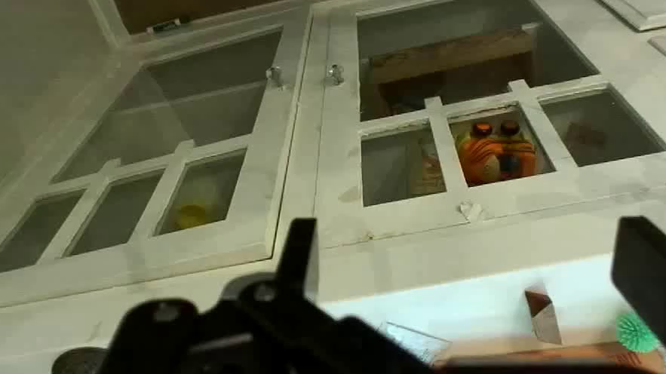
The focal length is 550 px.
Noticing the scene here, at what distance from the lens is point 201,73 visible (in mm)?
1311

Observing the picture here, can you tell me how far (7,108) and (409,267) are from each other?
839mm

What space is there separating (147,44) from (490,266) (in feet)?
3.88

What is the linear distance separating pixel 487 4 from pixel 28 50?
3.185 ft

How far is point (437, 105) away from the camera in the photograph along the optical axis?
2.723 ft

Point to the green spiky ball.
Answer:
(636, 331)

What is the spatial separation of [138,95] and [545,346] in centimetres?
101.5

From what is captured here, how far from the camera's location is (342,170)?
745 mm

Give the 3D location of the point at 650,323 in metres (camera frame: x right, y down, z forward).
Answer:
(0.081, 0.035, 0.138)

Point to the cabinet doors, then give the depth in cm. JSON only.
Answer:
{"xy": [336, 155], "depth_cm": 77.8}

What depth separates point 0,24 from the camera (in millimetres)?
1045

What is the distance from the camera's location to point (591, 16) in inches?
37.64

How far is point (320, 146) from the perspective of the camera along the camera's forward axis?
2.666 ft

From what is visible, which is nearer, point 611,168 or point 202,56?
point 611,168

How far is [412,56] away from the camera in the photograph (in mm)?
1034

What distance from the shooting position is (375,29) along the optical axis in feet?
4.19

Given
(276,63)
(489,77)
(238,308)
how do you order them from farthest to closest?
(276,63)
(489,77)
(238,308)

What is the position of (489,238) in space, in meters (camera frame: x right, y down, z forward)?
(0.159, 0.053, 0.558)

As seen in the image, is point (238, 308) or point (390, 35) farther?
point (390, 35)
